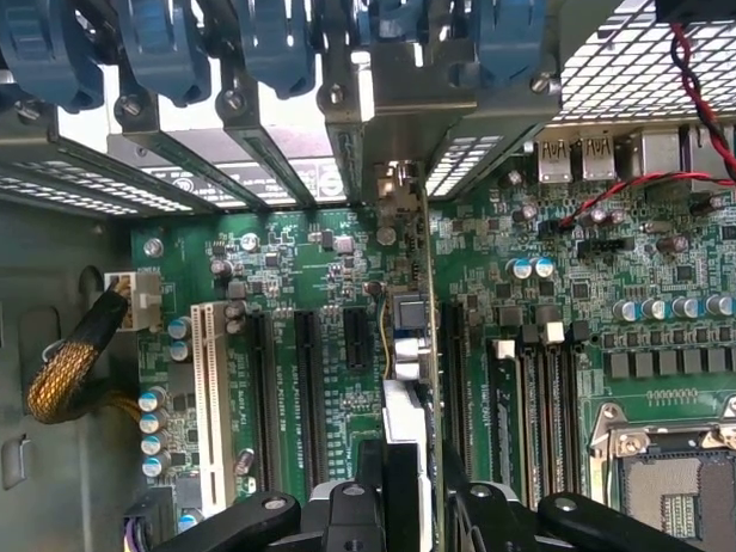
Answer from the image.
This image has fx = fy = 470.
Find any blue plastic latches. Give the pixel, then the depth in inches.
x=277, y=36, 3.1 in

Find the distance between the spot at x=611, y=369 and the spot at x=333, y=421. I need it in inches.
4.8 in.

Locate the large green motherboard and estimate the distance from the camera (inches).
x=301, y=275, 8.0 in

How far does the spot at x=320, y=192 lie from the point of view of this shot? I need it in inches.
7.3 in.

